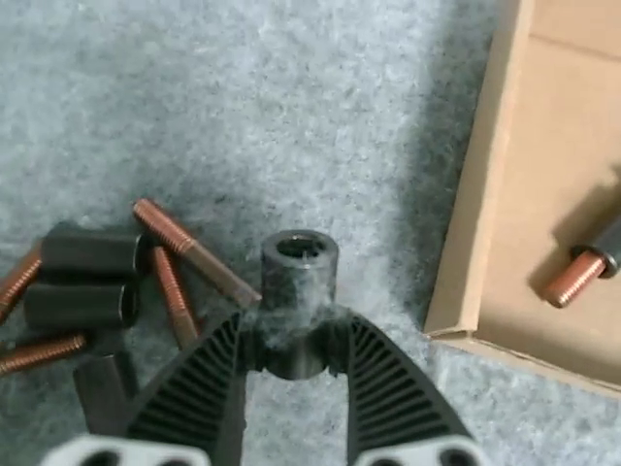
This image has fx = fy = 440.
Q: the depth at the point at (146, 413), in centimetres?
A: ~8 centimetres
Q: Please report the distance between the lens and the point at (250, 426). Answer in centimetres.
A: ~16 centimetres
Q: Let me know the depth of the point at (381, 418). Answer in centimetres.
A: ~9 centimetres
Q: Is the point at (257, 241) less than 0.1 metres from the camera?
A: no
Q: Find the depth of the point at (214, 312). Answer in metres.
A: ~0.17 metres
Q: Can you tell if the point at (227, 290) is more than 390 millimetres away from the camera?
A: no
